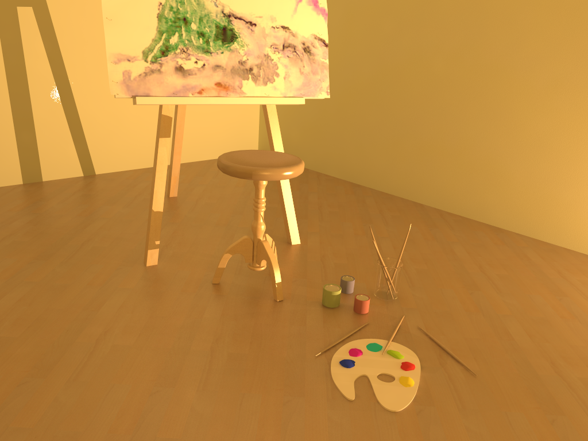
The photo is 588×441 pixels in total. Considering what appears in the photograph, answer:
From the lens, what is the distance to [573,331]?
1984 millimetres

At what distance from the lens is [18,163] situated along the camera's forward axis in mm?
3294

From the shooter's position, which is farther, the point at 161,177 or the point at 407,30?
the point at 407,30

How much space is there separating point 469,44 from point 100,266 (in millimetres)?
2404

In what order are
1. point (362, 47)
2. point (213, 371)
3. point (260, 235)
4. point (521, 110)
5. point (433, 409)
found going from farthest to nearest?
point (362, 47), point (521, 110), point (260, 235), point (213, 371), point (433, 409)

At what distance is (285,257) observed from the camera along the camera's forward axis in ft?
8.15

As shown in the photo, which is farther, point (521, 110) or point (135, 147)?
point (135, 147)

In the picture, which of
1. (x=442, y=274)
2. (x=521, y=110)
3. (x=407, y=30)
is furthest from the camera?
(x=407, y=30)

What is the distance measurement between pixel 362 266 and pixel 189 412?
1.23m

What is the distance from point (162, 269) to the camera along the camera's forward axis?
89.8 inches

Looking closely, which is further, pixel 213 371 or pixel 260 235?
pixel 260 235

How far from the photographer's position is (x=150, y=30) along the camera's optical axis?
2111mm

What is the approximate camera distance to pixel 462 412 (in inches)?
59.1

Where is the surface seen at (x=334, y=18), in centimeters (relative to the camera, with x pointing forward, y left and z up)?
(373, -30, 148)

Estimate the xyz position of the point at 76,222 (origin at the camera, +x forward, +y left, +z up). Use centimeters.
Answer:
(275, 117, -1)

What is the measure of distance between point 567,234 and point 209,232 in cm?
197

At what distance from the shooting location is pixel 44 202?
9.90ft

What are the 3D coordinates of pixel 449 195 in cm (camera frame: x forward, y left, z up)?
(331, -101, 16)

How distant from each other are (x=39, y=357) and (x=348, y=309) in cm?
112

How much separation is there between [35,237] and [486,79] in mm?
2621

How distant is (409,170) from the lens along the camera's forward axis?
3.50m

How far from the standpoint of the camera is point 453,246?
2.77 meters

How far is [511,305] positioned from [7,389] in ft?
6.17
